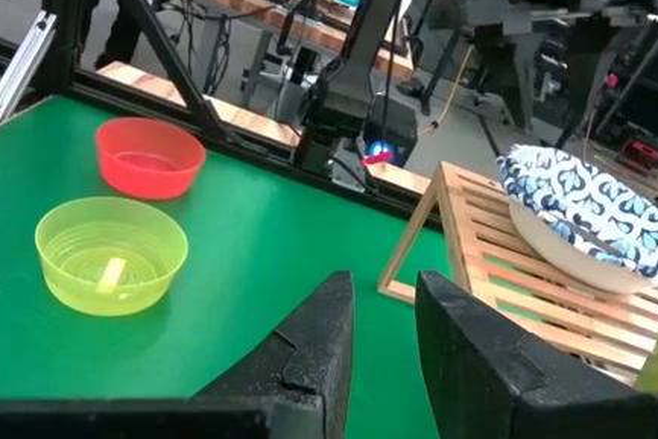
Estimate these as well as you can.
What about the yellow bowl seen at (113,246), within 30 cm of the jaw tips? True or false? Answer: False.
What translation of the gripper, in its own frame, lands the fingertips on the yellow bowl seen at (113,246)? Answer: 23.5 cm left / 13.9 cm down / 34.1 cm forward.
